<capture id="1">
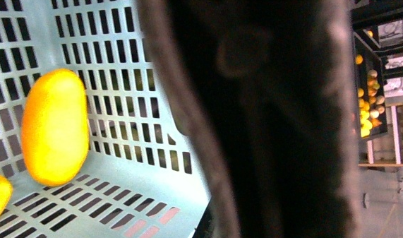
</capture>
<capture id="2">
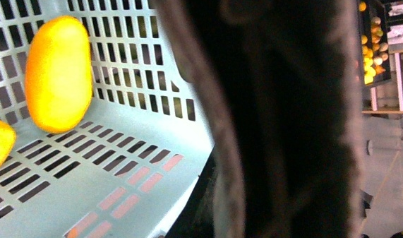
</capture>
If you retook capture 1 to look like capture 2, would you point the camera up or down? down
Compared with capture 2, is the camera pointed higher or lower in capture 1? higher
